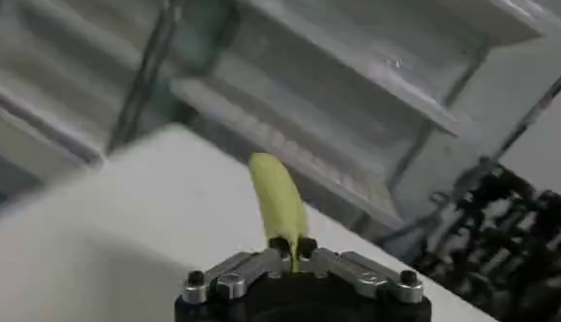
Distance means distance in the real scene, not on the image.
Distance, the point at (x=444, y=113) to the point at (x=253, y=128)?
59.1 cm
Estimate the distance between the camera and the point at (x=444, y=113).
98.2 cm
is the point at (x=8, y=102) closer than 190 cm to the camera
yep
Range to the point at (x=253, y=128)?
106.1 cm
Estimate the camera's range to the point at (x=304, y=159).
109.0 cm
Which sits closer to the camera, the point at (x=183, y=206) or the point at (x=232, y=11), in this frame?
the point at (x=183, y=206)
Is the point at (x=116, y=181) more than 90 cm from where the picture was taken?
nope
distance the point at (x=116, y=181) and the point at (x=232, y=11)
105.8 cm
